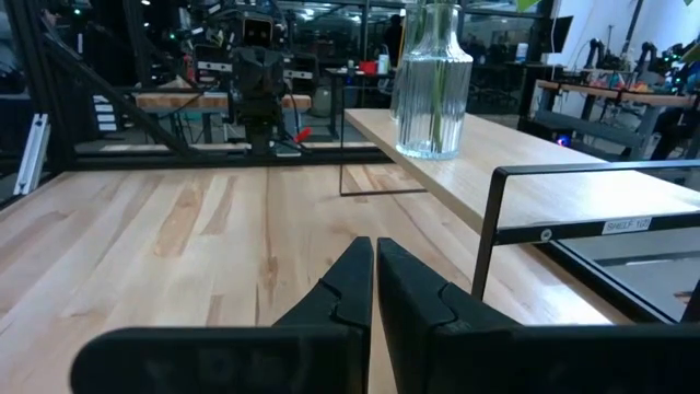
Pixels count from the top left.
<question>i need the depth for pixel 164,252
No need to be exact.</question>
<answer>17 in</answer>
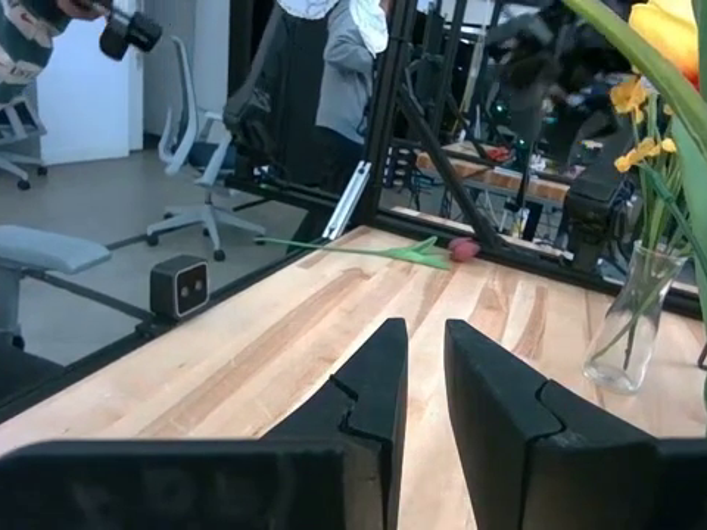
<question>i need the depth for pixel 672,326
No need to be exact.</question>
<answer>25 in</answer>
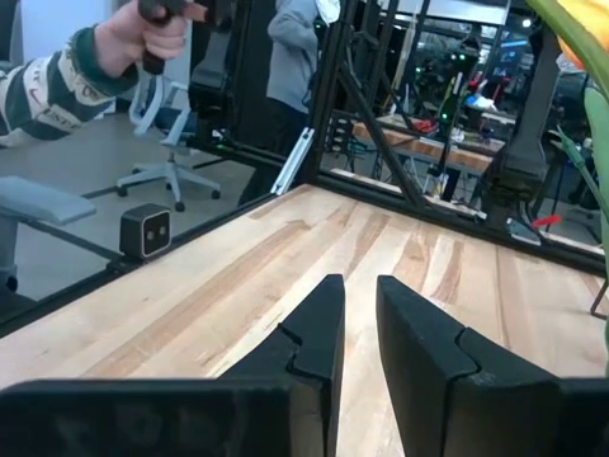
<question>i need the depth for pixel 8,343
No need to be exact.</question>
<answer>12 in</answer>
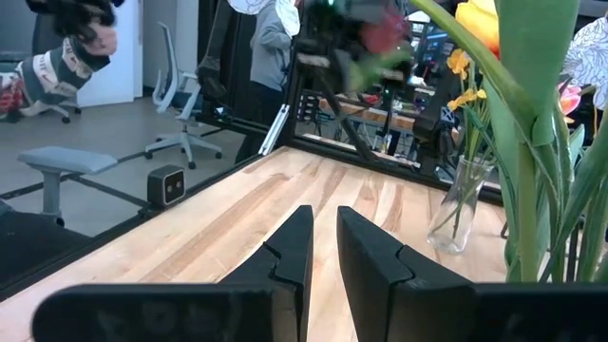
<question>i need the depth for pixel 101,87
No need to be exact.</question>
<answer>135 in</answer>
